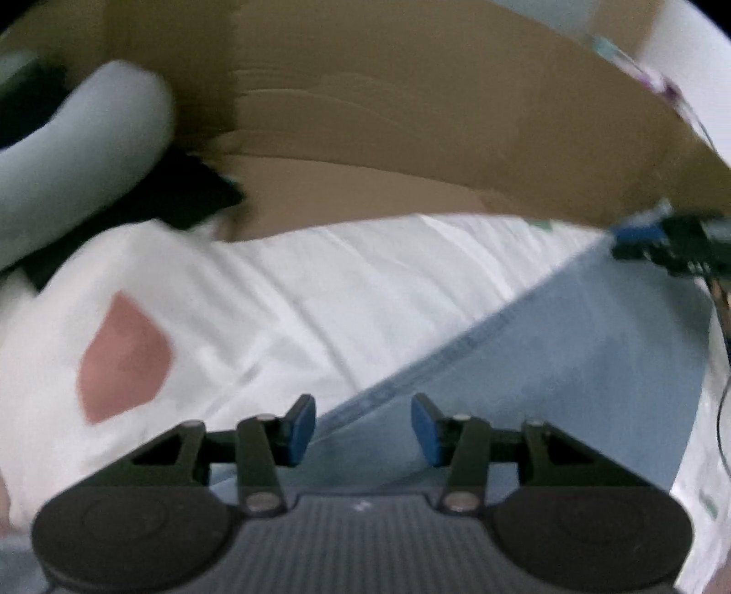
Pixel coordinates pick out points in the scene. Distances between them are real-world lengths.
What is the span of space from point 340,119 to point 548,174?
0.24m

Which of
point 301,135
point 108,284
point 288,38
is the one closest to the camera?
point 108,284

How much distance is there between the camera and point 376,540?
4.5 centimetres

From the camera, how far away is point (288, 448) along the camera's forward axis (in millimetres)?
94

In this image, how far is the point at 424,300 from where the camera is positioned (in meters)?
0.26

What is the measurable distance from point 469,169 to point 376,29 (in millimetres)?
184

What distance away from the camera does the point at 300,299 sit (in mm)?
243

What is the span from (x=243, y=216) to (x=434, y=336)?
0.642ft

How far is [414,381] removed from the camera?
0.752ft

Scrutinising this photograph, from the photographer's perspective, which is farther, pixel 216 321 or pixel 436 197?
pixel 436 197

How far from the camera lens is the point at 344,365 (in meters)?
0.23

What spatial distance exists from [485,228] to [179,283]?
0.28 m

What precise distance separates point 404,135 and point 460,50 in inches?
4.52

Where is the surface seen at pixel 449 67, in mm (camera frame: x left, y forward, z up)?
(-82, 242, 227)

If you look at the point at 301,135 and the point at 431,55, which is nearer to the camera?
the point at 431,55

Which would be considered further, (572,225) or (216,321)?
(572,225)

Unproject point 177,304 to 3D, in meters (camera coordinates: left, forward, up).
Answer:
(0.117, 0.190, 0.004)

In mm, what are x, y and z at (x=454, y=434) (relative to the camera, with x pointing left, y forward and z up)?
(-29, 95, -38)

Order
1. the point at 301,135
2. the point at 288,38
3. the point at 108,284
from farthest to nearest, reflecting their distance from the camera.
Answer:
the point at 301,135 > the point at 288,38 > the point at 108,284

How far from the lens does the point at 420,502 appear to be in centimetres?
5.5

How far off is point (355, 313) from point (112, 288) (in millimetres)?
173

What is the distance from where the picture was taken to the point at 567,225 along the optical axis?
1.115 ft

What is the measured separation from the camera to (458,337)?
25.0cm
